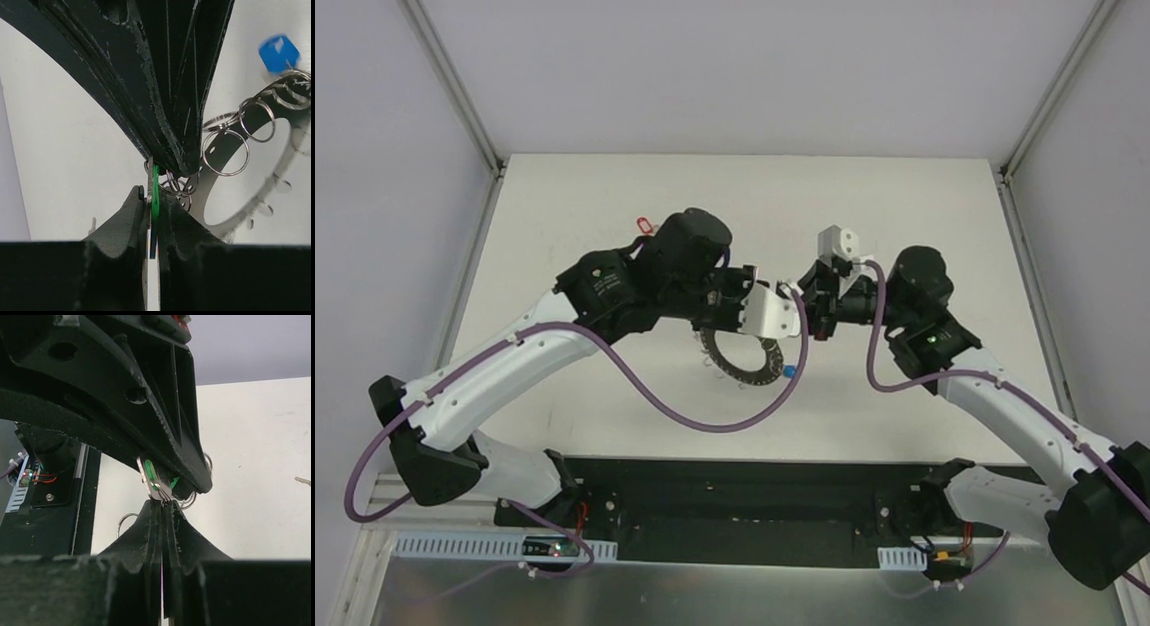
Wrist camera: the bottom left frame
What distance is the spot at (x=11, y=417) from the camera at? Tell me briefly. Its depth is about 10.3 cm.
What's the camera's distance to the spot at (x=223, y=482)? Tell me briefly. Roughly 51.0 cm.
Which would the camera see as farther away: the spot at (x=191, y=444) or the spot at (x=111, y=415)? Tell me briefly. Farther: the spot at (x=191, y=444)
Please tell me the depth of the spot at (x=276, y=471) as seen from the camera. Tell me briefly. Approximately 51.7 cm.
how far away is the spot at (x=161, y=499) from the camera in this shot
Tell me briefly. Approximately 13.7 cm.
